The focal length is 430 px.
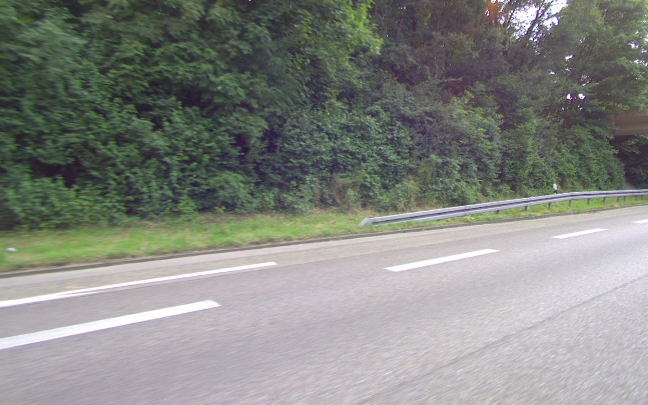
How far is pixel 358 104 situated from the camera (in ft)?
54.1

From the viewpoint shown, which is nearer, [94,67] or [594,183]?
[94,67]

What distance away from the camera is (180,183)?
10870 mm

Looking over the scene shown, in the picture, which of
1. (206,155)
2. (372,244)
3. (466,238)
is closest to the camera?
(372,244)

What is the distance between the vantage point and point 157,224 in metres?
9.95

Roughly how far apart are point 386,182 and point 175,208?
7.37m

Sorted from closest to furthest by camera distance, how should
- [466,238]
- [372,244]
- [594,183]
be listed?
[372,244], [466,238], [594,183]

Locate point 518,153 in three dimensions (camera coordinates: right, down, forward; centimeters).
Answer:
(940, -226, 2024)

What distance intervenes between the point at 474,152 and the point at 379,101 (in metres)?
5.22

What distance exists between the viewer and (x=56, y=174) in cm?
1020

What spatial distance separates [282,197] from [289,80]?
10.6 feet

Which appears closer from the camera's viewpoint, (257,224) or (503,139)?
(257,224)

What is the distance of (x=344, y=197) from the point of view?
14.0m

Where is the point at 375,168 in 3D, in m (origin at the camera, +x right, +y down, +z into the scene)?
(1.77, -1.11, 14.70)

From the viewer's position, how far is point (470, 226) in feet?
41.6

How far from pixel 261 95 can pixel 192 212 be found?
3553mm

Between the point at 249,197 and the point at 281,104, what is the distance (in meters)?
2.71

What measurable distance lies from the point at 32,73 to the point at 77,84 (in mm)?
827

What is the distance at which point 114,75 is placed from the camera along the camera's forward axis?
33.2 ft

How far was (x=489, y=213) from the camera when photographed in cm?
1494

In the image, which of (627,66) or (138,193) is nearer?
(138,193)

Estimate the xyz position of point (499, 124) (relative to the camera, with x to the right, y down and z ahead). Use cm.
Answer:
(949, -403, 2254)

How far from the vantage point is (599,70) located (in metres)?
27.2
